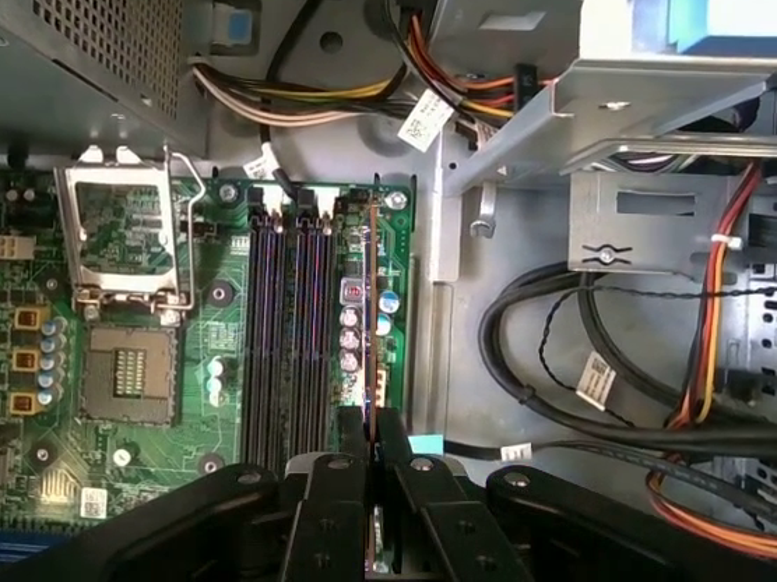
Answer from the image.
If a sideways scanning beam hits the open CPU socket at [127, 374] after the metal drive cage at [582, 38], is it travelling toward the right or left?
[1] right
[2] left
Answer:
2
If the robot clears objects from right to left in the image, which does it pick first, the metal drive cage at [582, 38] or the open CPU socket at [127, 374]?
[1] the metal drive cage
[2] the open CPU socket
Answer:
1
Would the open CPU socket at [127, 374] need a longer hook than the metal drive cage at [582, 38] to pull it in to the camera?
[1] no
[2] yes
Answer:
2
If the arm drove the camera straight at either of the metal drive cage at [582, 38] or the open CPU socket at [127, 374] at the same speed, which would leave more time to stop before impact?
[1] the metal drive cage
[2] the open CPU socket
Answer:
2
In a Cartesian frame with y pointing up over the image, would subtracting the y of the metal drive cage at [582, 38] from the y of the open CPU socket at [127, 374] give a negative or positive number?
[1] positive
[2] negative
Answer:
2
